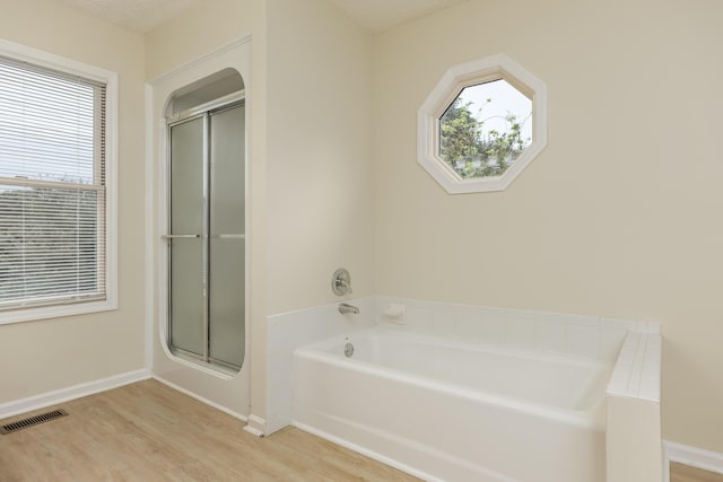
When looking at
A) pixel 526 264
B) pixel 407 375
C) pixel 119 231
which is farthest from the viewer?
pixel 119 231

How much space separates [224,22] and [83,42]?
3.46ft

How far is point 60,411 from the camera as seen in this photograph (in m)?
2.44

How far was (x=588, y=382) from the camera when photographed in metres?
2.03

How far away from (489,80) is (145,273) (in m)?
2.77

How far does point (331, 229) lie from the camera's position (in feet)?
8.64

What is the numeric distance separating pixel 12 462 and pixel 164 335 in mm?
1131

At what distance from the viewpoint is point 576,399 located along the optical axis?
2033mm

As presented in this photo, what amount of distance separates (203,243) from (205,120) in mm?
840

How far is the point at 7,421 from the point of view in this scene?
231cm

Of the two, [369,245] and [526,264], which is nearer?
[526,264]

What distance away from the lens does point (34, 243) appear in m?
2.48

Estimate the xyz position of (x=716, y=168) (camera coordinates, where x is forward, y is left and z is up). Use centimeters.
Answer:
(189, -166, 34)

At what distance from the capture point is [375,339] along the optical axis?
9.02 ft

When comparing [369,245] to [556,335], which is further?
[369,245]

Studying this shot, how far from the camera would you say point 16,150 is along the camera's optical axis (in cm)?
240

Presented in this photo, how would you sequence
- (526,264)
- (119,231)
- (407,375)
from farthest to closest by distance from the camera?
(119,231), (526,264), (407,375)

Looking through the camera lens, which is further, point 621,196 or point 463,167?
point 463,167

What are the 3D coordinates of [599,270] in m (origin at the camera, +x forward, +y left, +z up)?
(2.17, -1.28, -0.16)

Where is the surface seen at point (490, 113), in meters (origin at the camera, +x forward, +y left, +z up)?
(2.55, -0.82, 0.81)

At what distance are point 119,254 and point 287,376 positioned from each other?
1.55 m

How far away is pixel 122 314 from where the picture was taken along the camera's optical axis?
2.90m

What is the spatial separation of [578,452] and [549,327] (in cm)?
93
